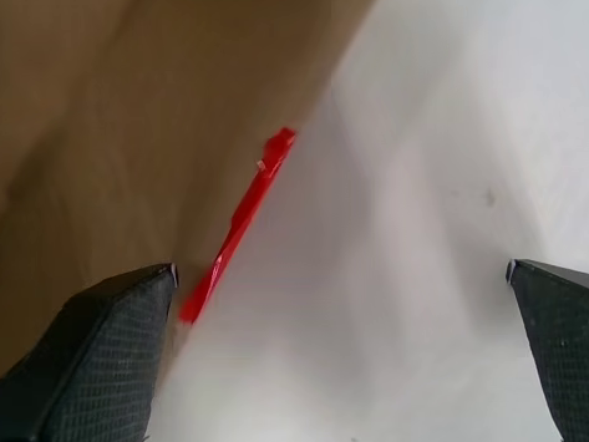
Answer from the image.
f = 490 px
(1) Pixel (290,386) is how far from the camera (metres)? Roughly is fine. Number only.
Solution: 0.11
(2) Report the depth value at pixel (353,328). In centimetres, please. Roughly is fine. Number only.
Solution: 11
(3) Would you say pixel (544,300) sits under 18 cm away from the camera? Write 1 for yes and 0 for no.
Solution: 1
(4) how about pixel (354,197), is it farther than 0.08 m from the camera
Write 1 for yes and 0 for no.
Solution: 1
